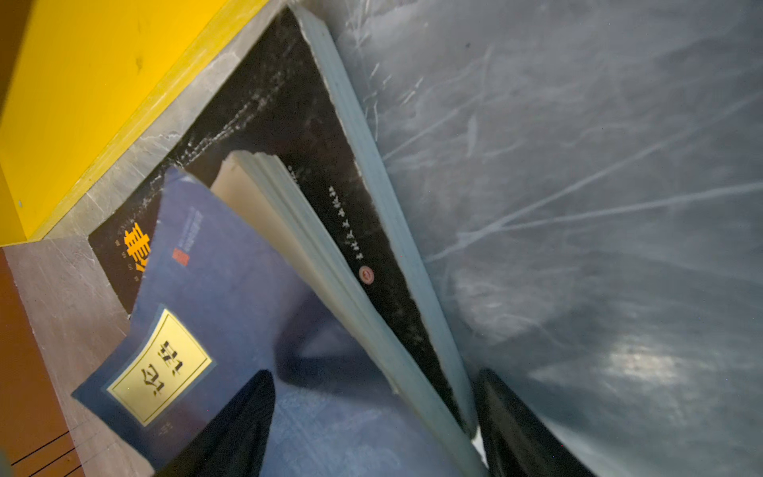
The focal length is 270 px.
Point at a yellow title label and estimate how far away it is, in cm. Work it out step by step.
Position in the image: (173, 358)
Edges: (140, 352), (181, 393)
Size in the image = √((181 - 140)² + (393 - 352)²) = 58 px
True size ≈ 2.3 cm
Distance from the camera = focal length · true size / size in the image = 270 · 2.3 / 58 = 10.7 cm
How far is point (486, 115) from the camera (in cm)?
8.0
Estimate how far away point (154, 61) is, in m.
0.14
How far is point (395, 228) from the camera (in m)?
0.09
